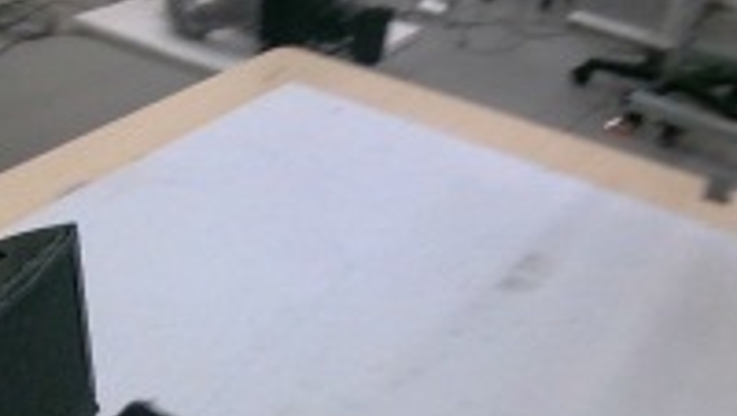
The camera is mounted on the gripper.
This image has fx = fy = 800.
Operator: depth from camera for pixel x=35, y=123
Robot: 1969mm
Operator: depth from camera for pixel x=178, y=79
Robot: 2270mm
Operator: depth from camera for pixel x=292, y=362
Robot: 434mm
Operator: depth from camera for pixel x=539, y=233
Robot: 569mm
